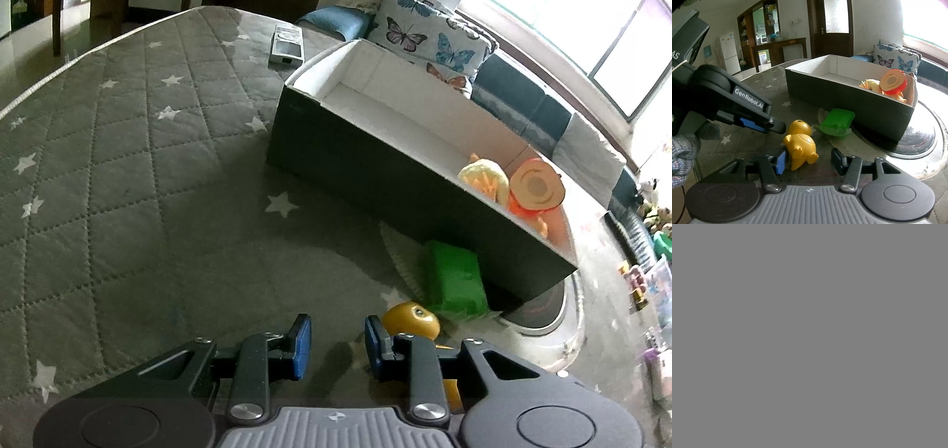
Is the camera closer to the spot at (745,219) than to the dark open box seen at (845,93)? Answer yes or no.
Yes

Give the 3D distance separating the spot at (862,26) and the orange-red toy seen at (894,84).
75.0 inches

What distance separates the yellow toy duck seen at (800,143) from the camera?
5.7 inches

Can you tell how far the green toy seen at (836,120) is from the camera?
7.3 inches

